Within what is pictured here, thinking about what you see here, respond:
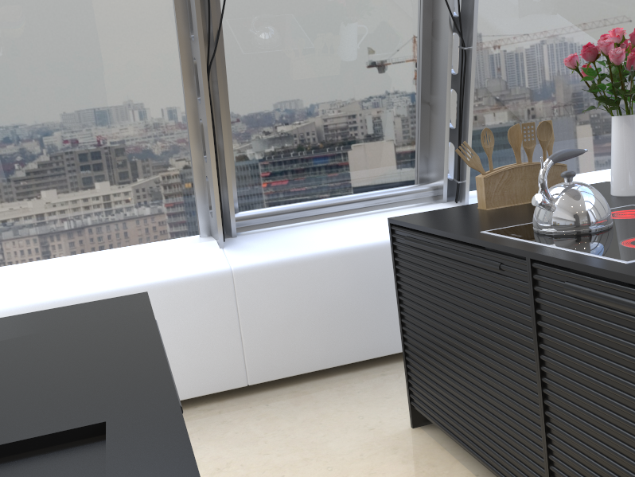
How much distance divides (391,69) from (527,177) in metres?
1.33

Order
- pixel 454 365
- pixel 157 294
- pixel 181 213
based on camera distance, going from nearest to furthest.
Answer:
pixel 454 365
pixel 157 294
pixel 181 213

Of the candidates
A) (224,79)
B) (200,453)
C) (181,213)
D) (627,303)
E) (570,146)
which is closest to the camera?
(627,303)

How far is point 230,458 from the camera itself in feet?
9.16

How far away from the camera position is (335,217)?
12.7 ft

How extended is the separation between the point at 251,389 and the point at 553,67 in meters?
2.46

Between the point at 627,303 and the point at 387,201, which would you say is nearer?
the point at 627,303

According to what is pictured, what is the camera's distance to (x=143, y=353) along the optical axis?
1354 millimetres

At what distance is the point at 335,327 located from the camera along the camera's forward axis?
3497mm

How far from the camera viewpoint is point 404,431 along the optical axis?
9.34ft

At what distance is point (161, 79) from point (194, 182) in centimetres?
55

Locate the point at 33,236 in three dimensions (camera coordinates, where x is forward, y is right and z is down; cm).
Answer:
(350, -142, -1)

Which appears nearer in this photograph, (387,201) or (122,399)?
(122,399)

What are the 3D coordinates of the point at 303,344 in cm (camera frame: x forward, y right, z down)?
(346, -7, 52)

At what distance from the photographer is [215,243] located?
3.55 meters

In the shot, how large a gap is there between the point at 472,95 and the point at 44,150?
2.14 meters

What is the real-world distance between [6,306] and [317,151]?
1.72 metres

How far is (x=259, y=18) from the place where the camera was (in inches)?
135

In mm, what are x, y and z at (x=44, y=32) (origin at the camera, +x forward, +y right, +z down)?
(3146, -1239, -934)

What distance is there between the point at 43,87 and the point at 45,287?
3.05 ft

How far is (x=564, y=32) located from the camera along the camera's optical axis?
397cm

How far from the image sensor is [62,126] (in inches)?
131

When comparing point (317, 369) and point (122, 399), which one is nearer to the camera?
point (122, 399)
